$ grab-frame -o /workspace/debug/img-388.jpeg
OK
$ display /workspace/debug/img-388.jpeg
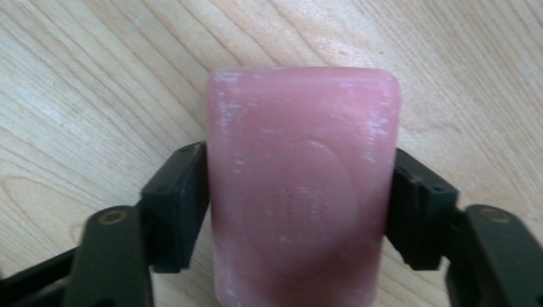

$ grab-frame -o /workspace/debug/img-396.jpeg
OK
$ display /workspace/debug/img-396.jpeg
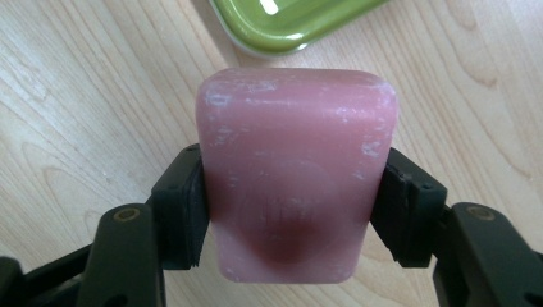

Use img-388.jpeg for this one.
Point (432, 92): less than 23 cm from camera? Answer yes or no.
Yes.
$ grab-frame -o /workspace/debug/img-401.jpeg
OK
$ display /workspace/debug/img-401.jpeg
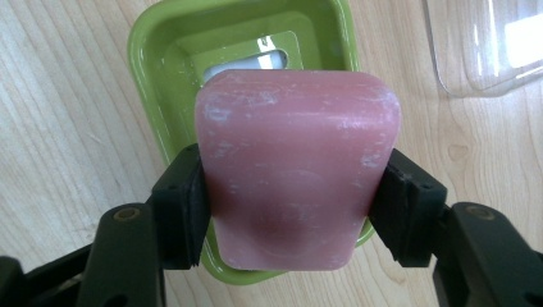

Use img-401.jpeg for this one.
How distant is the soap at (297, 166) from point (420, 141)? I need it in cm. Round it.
14
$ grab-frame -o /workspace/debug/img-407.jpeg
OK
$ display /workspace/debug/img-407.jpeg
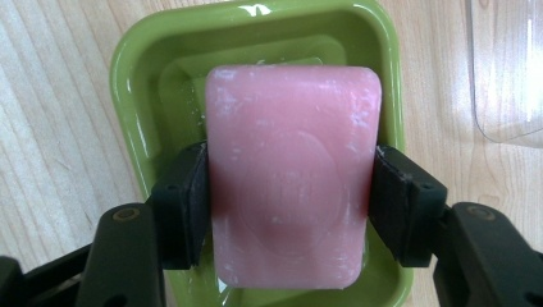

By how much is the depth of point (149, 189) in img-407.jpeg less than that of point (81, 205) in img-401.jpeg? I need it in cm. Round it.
6
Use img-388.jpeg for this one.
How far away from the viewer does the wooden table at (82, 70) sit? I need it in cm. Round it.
9
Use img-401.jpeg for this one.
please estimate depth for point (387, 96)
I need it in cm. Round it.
6
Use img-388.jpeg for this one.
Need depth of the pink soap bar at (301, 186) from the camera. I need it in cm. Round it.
6
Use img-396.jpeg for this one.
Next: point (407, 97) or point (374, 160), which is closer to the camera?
point (374, 160)
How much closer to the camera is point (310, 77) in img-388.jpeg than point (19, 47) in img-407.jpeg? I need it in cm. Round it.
4
